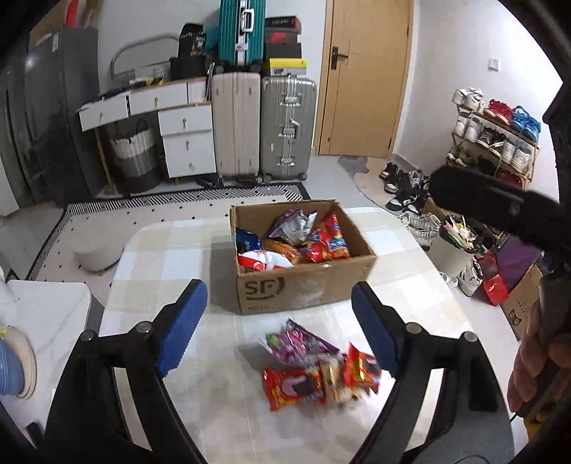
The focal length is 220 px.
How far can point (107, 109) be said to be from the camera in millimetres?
1150

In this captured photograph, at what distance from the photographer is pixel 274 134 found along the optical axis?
1.560 m

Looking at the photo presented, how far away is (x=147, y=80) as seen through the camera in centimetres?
122.3

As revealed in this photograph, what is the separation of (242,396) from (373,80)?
2836 millimetres

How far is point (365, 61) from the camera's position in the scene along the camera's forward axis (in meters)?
1.822

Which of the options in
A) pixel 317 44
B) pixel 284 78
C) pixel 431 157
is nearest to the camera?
pixel 284 78

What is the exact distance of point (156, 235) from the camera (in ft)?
1.678

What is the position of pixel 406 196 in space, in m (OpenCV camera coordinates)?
(1.144, -0.241, 1.746)

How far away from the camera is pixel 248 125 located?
59.33 inches

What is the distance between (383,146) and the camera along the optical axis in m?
2.625

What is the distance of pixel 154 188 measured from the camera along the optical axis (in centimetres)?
172.6

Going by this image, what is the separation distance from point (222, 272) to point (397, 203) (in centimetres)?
168.7

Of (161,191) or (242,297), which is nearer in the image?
(242,297)

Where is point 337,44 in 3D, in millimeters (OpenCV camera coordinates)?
(593, -1858, 1668)

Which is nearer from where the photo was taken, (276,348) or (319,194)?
(276,348)

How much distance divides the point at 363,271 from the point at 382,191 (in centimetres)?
180.6

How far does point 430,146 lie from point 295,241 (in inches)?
100.39
